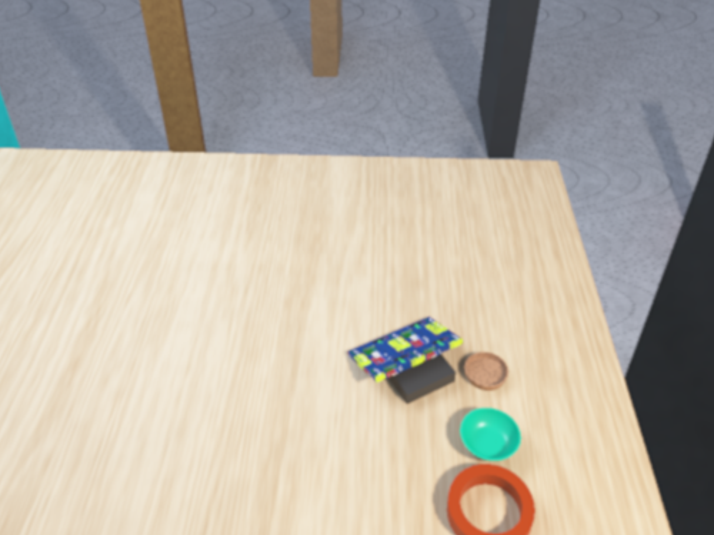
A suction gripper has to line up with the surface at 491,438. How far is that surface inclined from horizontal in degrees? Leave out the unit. 1
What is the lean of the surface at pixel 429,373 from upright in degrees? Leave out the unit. 90
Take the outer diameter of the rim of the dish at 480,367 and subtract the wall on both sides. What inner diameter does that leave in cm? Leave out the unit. 6.0
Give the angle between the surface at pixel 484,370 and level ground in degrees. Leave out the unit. 0
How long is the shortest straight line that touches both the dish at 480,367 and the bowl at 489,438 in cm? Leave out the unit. 4.4
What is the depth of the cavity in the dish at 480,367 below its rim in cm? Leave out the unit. 1.0
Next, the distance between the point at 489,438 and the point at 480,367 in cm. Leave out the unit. 12.1
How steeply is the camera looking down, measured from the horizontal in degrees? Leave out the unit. 44
